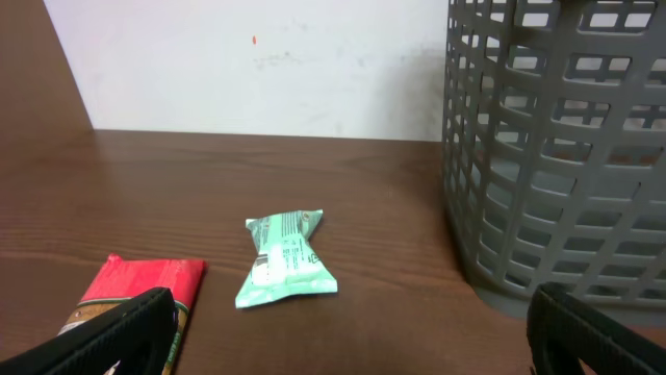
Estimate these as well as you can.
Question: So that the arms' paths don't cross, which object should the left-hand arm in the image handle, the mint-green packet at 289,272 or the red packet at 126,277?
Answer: the red packet

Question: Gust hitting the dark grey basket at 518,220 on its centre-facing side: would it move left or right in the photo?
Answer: right

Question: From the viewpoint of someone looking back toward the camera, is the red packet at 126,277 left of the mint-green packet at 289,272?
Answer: no

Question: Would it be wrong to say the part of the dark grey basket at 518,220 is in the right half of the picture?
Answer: no

